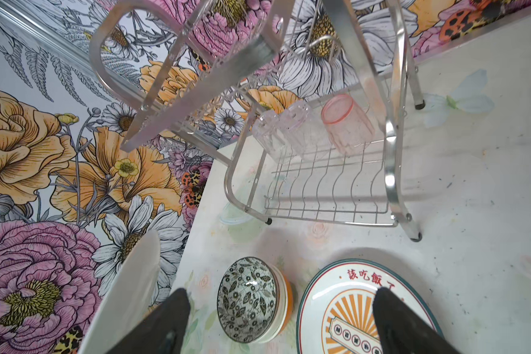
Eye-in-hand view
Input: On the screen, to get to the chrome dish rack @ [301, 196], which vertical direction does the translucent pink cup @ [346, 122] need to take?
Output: down
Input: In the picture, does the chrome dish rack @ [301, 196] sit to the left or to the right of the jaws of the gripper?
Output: right
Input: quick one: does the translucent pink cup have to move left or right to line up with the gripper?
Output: left
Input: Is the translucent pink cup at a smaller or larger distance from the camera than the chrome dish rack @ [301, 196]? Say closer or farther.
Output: closer
